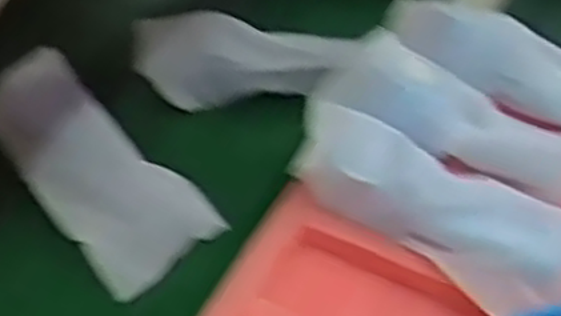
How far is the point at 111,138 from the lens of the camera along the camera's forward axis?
61.5cm

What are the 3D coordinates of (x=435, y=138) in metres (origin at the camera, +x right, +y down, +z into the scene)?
(0.104, -0.014, 0.607)

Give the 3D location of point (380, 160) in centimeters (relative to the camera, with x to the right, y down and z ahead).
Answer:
(6.3, 0.2, 56.9)

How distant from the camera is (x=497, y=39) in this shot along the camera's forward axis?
2.166ft

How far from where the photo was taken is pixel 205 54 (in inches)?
26.65

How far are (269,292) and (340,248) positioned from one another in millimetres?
69

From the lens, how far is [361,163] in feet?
1.850

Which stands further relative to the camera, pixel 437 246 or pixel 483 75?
pixel 483 75

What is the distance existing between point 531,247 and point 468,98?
0.403 feet

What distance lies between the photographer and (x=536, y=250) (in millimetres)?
551

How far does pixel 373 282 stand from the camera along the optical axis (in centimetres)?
57.1

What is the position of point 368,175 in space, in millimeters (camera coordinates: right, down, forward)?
(55, 11, 560)

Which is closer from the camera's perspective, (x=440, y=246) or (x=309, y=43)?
(x=440, y=246)

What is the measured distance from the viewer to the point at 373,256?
1.889 feet

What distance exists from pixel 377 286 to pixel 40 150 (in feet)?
0.799

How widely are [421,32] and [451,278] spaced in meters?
0.199

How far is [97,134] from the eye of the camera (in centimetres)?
61.4

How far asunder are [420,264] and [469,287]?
0.110 ft

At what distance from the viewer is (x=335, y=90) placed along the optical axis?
2.006 ft

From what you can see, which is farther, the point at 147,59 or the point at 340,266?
the point at 147,59

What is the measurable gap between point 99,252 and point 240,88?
191mm
